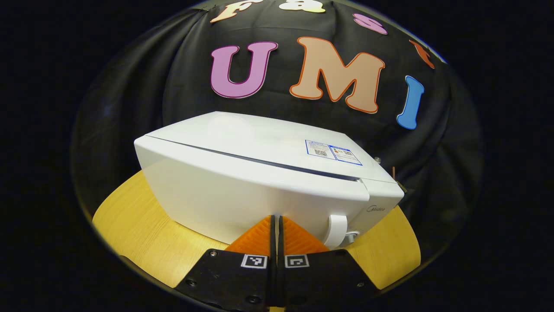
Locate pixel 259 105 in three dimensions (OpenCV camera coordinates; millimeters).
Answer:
(-66, -226, 491)

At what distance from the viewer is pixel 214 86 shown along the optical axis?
1.609 feet

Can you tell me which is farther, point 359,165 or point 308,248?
point 359,165

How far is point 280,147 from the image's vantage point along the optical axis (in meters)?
0.169

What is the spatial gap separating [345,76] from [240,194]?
0.496 metres

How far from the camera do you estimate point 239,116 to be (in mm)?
308

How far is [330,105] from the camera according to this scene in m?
0.424

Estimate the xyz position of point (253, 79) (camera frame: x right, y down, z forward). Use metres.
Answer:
(-0.088, -0.340, 0.440)

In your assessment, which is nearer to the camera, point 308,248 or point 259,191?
point 308,248

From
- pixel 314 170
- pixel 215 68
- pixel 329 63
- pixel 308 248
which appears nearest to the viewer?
pixel 308 248

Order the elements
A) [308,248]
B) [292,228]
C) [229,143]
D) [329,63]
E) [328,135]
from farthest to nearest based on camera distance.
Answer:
1. [329,63]
2. [328,135]
3. [229,143]
4. [292,228]
5. [308,248]

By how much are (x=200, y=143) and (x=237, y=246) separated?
13.1cm

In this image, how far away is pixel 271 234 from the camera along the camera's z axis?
0.098m

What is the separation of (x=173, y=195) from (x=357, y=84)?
1.933 ft

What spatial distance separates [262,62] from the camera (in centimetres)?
39.4

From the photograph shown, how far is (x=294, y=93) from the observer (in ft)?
1.417

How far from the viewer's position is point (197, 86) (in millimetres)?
496

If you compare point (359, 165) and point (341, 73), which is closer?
point (359, 165)

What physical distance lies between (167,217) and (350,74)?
0.746m

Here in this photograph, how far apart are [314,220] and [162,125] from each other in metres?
0.874

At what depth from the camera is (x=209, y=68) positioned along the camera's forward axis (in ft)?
1.488

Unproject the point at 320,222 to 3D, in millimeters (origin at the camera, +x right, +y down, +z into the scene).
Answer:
(48, 78, 130)

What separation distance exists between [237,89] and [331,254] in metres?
0.595
